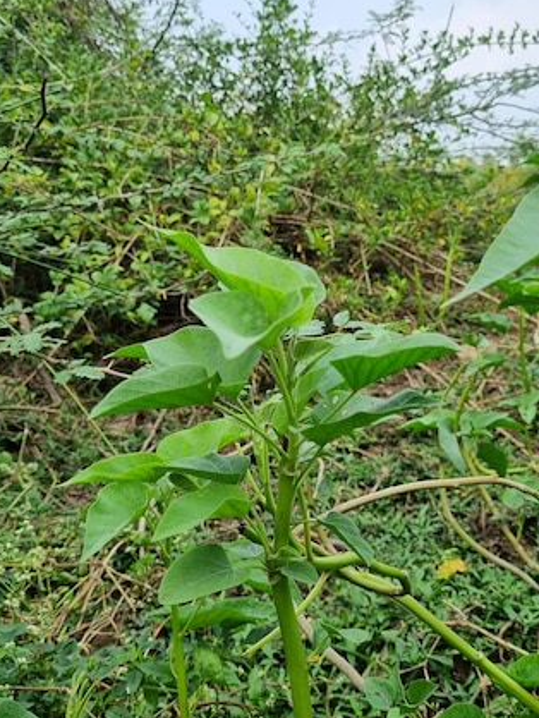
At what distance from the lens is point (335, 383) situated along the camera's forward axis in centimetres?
50

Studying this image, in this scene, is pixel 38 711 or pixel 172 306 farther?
pixel 172 306

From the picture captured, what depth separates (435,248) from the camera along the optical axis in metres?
2.17

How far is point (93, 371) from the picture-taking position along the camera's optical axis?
1059 mm

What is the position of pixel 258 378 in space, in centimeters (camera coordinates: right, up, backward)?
(-2, -5, -152)

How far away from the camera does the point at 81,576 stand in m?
1.01

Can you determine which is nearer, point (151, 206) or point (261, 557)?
point (261, 557)

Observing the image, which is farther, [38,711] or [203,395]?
[38,711]

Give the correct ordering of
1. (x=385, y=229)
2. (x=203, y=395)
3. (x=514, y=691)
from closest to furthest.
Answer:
1. (x=203, y=395)
2. (x=514, y=691)
3. (x=385, y=229)

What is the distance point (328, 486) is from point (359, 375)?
0.64 metres

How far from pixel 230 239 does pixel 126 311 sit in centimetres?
47

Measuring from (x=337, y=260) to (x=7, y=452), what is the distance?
107 cm

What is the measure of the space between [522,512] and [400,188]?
4.62ft

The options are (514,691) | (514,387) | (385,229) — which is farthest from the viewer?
(385,229)

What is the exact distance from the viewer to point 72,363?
113 centimetres

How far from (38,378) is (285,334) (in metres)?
1.18

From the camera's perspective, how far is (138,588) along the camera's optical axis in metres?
0.97

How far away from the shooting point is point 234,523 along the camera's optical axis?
112cm

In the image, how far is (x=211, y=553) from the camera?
49cm

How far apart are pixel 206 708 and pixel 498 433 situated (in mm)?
879

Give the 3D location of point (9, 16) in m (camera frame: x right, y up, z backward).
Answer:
(-0.80, 1.05, -2.18)

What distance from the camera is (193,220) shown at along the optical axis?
169 cm

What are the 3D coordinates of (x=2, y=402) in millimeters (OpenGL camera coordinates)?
(-542, -91, -1405)
